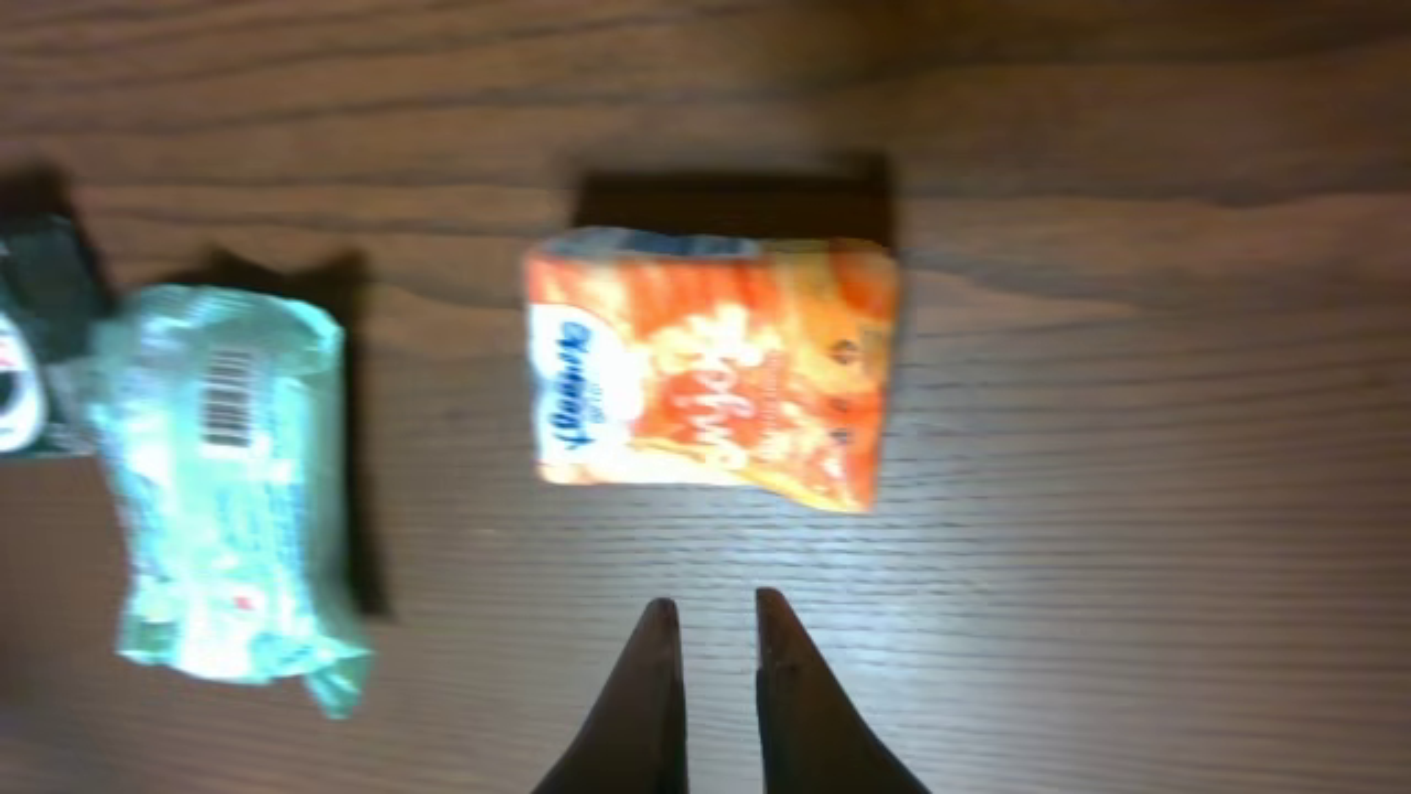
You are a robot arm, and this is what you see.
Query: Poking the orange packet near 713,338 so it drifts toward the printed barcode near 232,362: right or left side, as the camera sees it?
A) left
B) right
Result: B
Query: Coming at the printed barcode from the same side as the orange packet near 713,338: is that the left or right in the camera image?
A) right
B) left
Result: A
